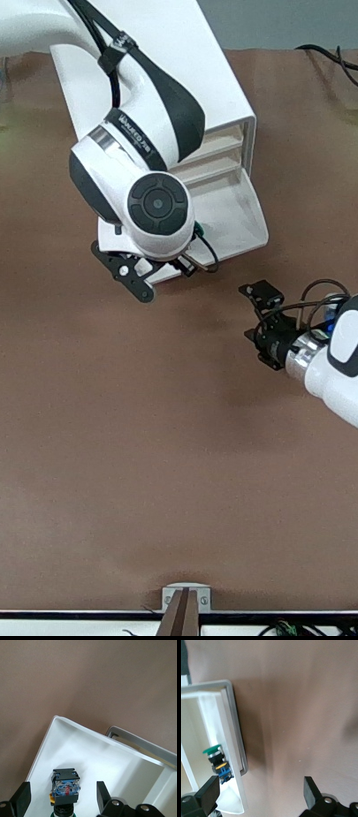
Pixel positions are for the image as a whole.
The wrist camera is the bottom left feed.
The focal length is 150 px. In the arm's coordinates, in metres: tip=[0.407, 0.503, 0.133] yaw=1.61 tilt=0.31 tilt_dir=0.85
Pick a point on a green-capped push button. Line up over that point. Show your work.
Green-capped push button: pixel (65, 791)
Going straight down, the gripper lands at: (56, 762)
Gap right in the image ≈ 0.006 m
Gap up in the image ≈ -0.029 m
Image right, in the arm's axes = (cos(yaw), sin(yaw)) = (cos(1.61), sin(1.61)) = (-0.039, 0.999)
Image up, in the arm's axes = (-sin(yaw), cos(yaw)) = (-0.999, -0.039)
Move = gap right × image right + gap up × image up = 0.006 × (-0.039, 0.999) + (-0.029) × (-0.999, -0.039) = (0.029, 0.007) m
Target = tip + move = (0.407, 0.503) + (0.029, 0.007) = (0.436, 0.510) m
Distance to move = √(0.029² + 0.007²) = 0.030 m
Lined up before the move (within 0.02 m)? 0.030 ≥ 0.02, so no
